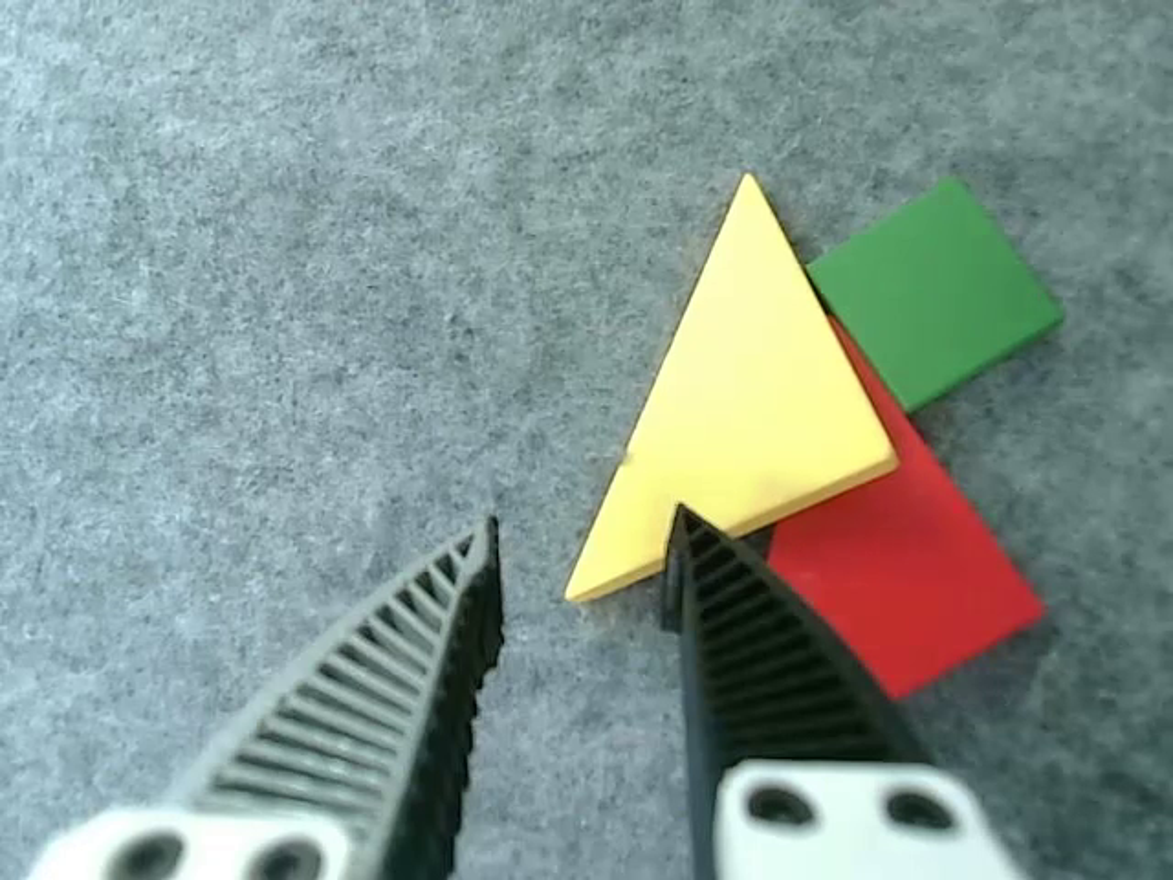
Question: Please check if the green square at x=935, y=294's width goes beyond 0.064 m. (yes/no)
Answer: No

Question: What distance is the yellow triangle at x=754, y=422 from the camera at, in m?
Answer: 0.156

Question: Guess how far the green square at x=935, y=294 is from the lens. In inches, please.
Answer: 6.3

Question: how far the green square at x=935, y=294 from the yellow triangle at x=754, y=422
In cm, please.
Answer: 4.4

